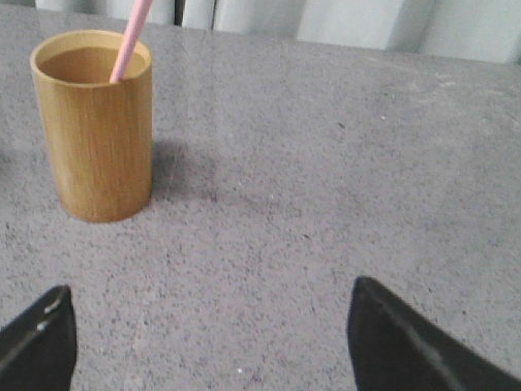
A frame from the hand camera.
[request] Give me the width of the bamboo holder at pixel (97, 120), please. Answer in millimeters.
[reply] around 76 millimeters
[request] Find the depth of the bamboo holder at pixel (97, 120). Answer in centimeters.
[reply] around 34.2 centimeters
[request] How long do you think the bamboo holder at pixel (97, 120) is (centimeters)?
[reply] around 14.6 centimeters
